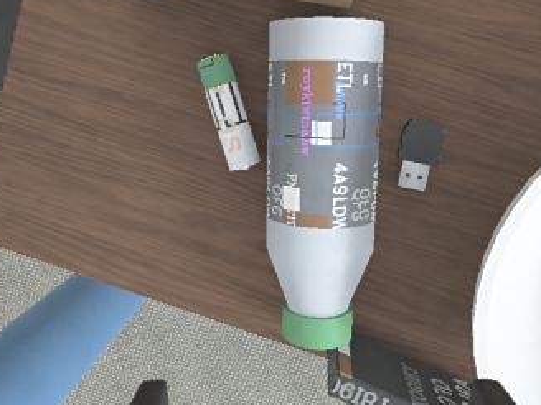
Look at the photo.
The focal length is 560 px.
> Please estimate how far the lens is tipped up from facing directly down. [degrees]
13
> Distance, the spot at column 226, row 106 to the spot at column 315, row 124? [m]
0.050
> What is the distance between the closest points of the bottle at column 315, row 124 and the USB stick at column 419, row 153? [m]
0.014
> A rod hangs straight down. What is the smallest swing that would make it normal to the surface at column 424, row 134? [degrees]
5
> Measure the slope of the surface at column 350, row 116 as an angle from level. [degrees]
26
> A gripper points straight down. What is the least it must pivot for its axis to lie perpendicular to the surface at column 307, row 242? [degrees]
12
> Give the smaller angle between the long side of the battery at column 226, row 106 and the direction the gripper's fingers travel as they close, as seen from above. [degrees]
73
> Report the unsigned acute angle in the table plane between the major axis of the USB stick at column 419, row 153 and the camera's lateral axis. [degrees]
79
